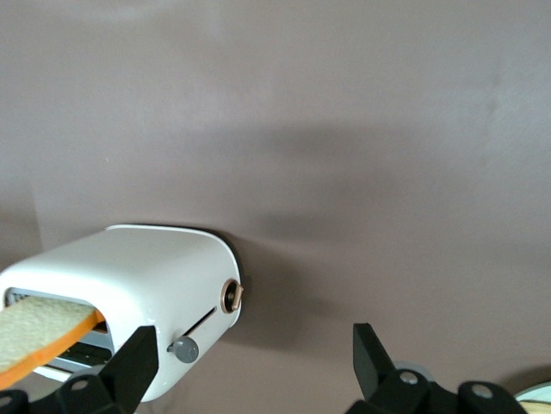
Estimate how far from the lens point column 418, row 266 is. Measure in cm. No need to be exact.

34

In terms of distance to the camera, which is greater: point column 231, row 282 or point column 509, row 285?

point column 231, row 282

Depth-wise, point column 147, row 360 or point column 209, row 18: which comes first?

point column 147, row 360

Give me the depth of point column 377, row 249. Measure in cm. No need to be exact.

36

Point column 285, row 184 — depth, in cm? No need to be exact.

38

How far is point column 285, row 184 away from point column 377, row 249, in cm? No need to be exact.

12

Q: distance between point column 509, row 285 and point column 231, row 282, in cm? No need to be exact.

29

